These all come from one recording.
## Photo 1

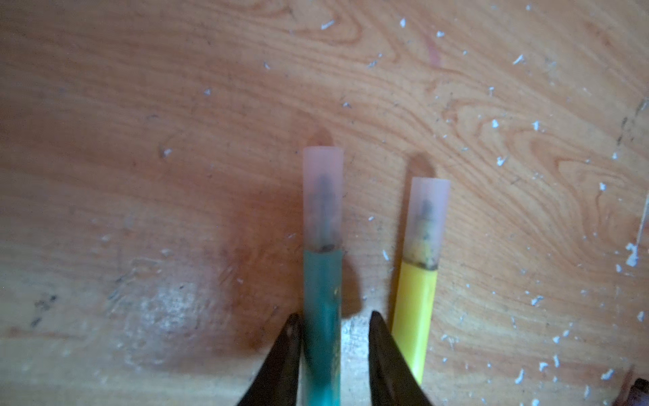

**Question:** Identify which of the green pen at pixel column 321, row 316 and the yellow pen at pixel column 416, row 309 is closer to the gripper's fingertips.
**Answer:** green pen

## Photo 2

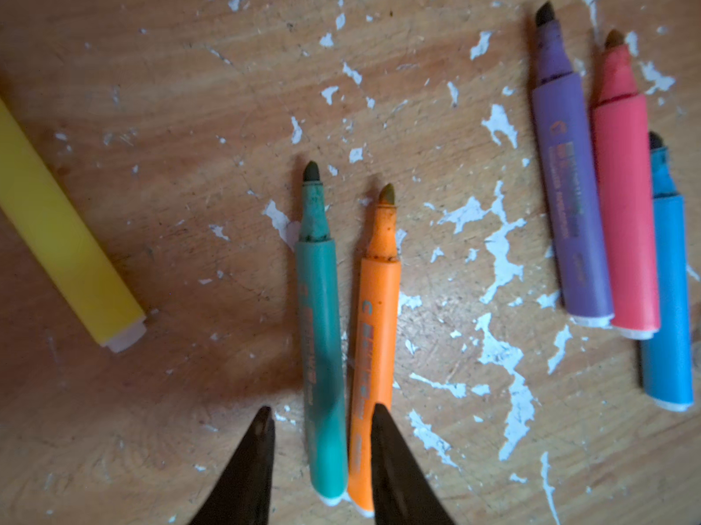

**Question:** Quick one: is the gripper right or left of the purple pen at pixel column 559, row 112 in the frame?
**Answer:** left

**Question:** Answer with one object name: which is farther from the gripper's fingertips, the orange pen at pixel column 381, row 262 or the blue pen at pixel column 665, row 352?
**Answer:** blue pen

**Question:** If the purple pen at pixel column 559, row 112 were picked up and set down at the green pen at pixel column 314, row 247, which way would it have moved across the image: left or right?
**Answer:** left

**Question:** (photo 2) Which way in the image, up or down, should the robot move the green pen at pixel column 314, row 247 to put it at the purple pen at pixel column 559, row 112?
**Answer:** up

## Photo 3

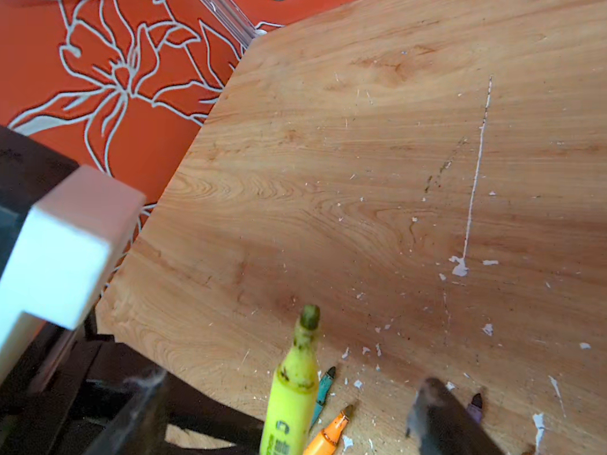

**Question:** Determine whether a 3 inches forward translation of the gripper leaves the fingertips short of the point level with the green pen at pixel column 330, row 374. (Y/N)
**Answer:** Y

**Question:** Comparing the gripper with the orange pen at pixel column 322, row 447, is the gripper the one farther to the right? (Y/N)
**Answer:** N

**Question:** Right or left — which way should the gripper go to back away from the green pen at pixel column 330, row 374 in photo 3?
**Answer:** left

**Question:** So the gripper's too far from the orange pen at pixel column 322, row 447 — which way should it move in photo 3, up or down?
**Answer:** down

